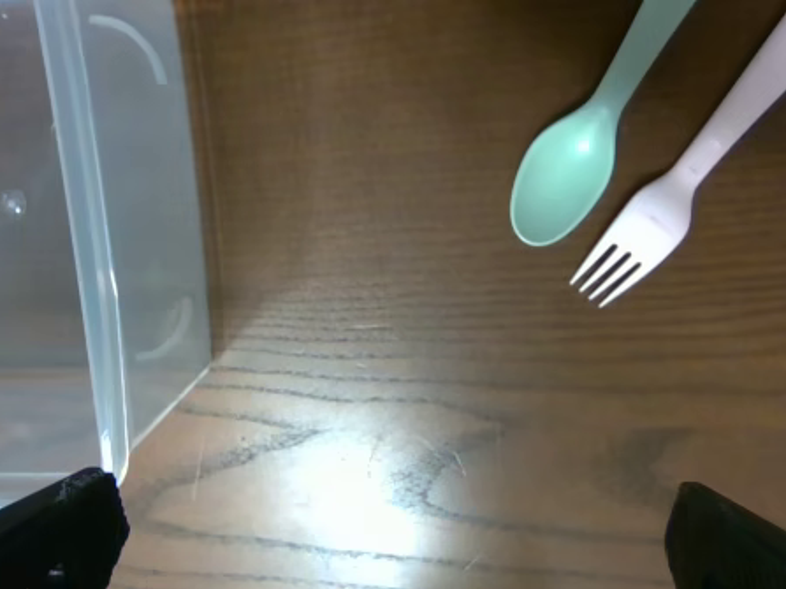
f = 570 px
Operator: Tell me how much farther the gripper must advance to line up with the pale fork.
Robot: 143 millimeters
Operator: Which direction and how far sideways to align the fingertips with the spoon?
Robot: right 68 millimeters
Operator: Compute the up-down displacement of the spoon from the gripper's pointing axis in the gripper's own frame.
Robot: up 31 millimeters
Operator: How far sideways must you move the gripper to be aligned with the container located at (x=18, y=299)?
Robot: left 171 millimeters
Operator: Lateral offset, tool tip to the pale fork?
Robot: right 99 millimeters
Operator: gripper pushed 240 millimeters where it points... still short of the spoon?
Robot: no
